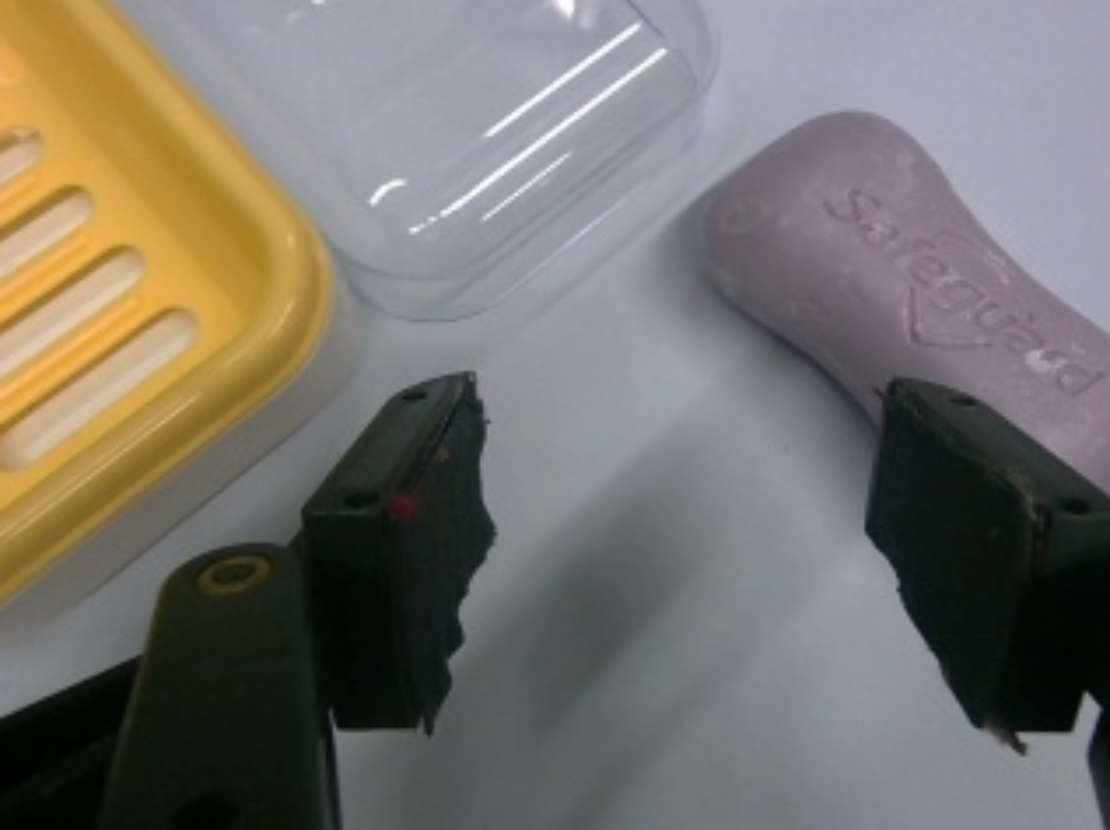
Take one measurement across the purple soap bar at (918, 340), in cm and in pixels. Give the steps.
True size ≈ 3.6 cm
Edge pixels: (859, 400), (1003, 257)
Size in pixels = sqrt((1003 - 859)^2 + (400 - 257)^2) = 203 px
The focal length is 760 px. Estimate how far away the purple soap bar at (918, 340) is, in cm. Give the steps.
Distance from the camera = focal length * true size / size in pixels = 760 * 3.6 / 203 = 13.5 cm
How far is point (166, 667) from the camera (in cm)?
5.7
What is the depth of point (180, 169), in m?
0.139
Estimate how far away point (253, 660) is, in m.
0.058
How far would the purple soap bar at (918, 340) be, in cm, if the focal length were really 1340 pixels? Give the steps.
Distance from the camera = focal length * true size / size in pixels = 1340 * 3.6 / 203 = 23.8 cm
